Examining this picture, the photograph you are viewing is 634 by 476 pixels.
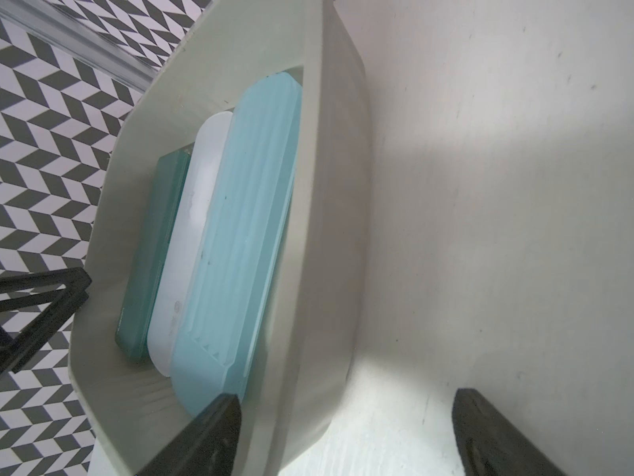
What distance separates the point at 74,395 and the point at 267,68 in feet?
2.142

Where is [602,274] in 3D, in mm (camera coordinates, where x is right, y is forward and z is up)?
(91, 83, -11)

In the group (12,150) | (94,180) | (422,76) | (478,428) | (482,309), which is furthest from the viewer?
(94,180)

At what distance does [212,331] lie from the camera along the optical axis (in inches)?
6.42

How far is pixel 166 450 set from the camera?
6.7 cm

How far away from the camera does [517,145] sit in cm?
10.3

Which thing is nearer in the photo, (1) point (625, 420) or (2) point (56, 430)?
(1) point (625, 420)

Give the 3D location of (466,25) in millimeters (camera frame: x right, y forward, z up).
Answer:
(70, 125, 92)

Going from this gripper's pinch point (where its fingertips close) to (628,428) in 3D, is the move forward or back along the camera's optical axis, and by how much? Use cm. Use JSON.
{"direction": "back", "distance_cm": 1.9}

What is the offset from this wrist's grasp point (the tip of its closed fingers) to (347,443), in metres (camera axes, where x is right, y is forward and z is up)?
(0.008, 0.032, -0.039)

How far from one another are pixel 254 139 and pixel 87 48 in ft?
1.484

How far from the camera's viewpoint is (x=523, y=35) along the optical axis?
0.358ft

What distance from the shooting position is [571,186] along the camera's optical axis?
91 millimetres

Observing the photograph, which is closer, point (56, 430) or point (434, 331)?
point (434, 331)

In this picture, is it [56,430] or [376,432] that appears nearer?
[376,432]

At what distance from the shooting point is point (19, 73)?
388 mm

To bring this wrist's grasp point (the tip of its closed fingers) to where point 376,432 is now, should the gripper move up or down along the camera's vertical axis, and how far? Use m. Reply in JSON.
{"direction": "down", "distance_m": 0.029}

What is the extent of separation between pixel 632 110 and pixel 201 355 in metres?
0.220

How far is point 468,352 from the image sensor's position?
102 millimetres

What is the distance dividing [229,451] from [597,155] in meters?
0.154

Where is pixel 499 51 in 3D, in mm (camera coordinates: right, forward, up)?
(77, 114, 74)

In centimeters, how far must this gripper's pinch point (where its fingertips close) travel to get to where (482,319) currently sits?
6.3

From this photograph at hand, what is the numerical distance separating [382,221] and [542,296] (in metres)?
0.068

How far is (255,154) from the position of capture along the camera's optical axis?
166 mm

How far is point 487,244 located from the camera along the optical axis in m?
0.104

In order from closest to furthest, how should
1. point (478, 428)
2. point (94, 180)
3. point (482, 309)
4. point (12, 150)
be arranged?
point (478, 428) → point (482, 309) → point (12, 150) → point (94, 180)
